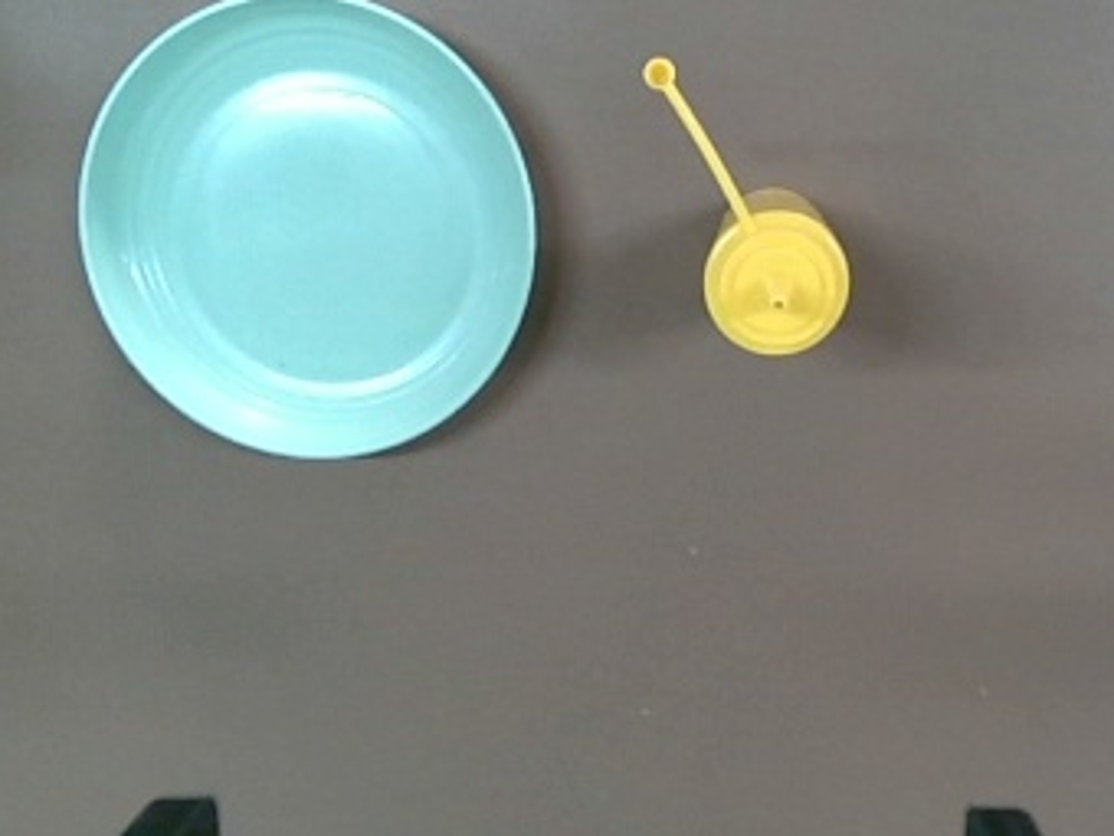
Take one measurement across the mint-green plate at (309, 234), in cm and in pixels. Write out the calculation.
Real span ≈ 19.9 cm
Edges: (80, 224), (535, 224)
Apparent span = 535 - 80 = 455 px
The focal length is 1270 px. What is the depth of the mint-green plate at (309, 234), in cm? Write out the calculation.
Depth = focal length · real span / apparent span = 1270 · 19.9 / 455 = 55.5 cm
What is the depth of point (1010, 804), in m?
0.597
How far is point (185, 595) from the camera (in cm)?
60.3
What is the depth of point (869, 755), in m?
0.597
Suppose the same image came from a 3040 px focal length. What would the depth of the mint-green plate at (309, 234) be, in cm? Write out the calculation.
Depth = focal length · real span / apparent span = 3040 · 19.9 / 455 = 133.0 cm
